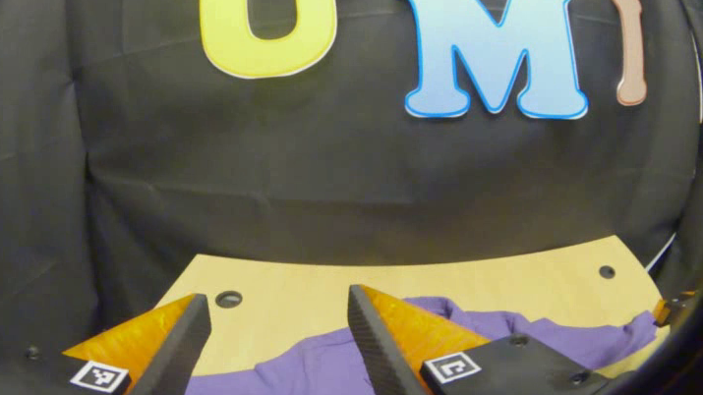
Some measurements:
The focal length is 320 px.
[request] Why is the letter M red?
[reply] It's blue, not red.
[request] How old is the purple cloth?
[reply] I can't tell its age from a photo.
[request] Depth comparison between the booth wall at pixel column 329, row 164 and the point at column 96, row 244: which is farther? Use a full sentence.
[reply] Of the booth wall at pixel column 329, row 164 and the point at column 96, row 244, the one sitting further away is the point at column 96, row 244.
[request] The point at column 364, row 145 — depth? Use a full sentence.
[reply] From the viewpoint of this photo, the point at column 364, row 145 is 24.8 inches away.
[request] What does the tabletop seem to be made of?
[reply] It seems to be made of light wood or a wood-look laminate.
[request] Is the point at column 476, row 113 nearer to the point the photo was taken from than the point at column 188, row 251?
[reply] yes
